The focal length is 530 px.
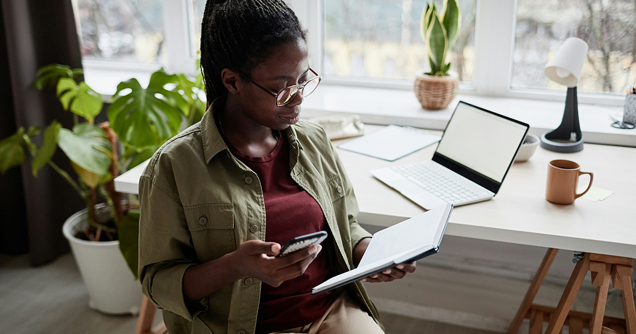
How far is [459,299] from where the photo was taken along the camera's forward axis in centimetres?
201

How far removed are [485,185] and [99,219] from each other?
1.44m

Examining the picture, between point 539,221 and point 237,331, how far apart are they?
0.71 metres

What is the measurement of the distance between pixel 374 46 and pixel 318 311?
1.39 m

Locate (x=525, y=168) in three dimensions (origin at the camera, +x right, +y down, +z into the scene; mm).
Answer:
(604, 5, 1548)

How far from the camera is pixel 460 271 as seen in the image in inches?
80.7

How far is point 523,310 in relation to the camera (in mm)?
1726

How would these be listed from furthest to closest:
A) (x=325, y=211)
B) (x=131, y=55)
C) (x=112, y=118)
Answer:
(x=131, y=55)
(x=112, y=118)
(x=325, y=211)

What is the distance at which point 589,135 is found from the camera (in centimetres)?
175

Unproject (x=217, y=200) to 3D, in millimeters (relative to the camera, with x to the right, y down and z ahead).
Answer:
(-195, 65, 1031)

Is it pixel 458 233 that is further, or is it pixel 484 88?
pixel 484 88

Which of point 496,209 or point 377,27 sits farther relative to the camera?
point 377,27

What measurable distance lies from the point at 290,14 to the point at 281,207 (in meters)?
0.39

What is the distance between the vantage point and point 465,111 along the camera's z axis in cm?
153

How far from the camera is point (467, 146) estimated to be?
148 centimetres

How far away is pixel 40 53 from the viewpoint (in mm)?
2100

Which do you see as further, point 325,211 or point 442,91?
point 442,91

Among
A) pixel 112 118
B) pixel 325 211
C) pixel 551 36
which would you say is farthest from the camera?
pixel 551 36

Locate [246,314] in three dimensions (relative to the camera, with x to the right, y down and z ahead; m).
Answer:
(-0.14, 0.29, 1.06)

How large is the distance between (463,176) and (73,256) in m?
1.80

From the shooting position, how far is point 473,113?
1.50 metres

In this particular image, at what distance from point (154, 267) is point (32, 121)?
1386mm

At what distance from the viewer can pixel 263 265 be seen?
910 millimetres
